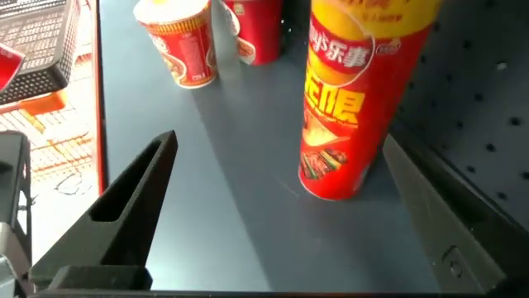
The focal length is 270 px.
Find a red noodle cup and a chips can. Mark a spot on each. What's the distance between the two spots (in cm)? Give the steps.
Red noodle cup: pixel (252, 15), depth: about 32.4 cm
Chips can: pixel (368, 33), depth: about 12.3 cm
Gap across the image: about 12.4 cm
Depth gap = 32.4 - 12.3 = 20.1 cm
Straight-line distance = sqrt(gap across the image^2 + depth gap^2) = sqrt(12.4^2 + 20.1^2) = 23.6 cm
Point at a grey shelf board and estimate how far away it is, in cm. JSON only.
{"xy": [250, 236], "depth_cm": 24.1}
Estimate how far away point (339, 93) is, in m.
0.158
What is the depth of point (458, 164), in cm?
21.5
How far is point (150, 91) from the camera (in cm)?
38.6
